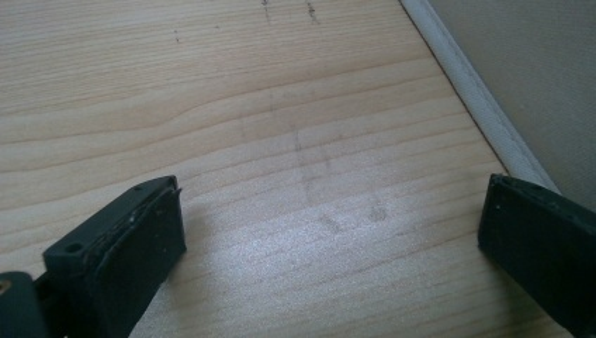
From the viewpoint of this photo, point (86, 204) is 4.1 inches away.
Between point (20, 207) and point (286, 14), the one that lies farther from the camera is point (286, 14).
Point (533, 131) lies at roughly 4.3 inches from the camera.
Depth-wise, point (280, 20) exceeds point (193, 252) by 1.7 inches.
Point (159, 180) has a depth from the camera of 3.1 inches.
